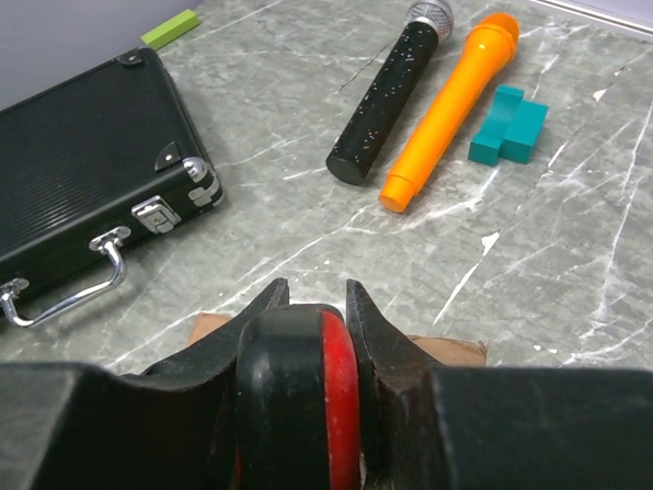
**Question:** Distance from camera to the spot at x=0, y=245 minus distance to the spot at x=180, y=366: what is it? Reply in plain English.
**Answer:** The spot at x=0, y=245 is farther from the camera than the spot at x=180, y=366 by 28.2 cm.

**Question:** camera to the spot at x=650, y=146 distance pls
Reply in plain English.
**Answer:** Relative to the camera, the spot at x=650, y=146 sits at a depth of 36.8 cm.

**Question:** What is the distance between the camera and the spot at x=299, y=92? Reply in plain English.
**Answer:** The estimated depth of the spot at x=299, y=92 from the camera is 47.3 cm.

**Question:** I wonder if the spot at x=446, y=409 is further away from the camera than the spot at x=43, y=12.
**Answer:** nope

